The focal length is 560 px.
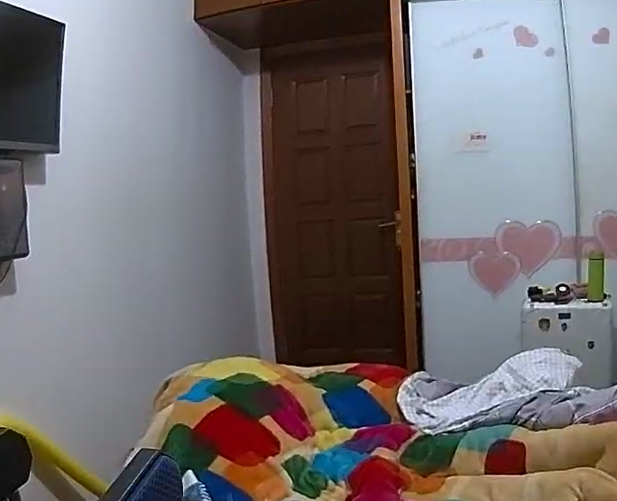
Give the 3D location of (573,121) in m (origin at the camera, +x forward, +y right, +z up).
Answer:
(2.084, 1.070, 0.557)

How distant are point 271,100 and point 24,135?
6.076ft

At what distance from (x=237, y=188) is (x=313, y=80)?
28.68 inches

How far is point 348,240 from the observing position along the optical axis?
3033mm

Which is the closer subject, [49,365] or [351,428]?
[351,428]

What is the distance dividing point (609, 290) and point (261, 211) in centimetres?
191.2

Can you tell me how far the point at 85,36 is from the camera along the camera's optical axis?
5.899 ft

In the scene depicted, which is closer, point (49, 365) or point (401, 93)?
point (49, 365)

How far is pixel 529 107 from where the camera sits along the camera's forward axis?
7.042 feet

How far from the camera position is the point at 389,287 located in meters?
2.97

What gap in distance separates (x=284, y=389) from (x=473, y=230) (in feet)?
4.37

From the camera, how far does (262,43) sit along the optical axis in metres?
3.05

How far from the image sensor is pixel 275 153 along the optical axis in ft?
10.29

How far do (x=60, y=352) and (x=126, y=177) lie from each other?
74.0 cm

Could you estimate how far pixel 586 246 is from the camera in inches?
82.42

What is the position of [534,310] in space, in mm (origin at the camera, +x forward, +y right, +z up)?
(1895, 814, -214)

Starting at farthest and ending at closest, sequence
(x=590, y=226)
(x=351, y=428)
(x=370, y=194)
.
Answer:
(x=370, y=194) → (x=590, y=226) → (x=351, y=428)

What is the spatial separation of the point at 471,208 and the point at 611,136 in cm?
67.4

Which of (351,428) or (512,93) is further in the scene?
(512,93)

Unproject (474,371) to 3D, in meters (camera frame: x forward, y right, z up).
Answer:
(2.272, 0.706, -0.516)

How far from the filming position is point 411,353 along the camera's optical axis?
2350 mm

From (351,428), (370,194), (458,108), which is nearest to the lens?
(351,428)

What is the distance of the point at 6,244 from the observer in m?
1.40
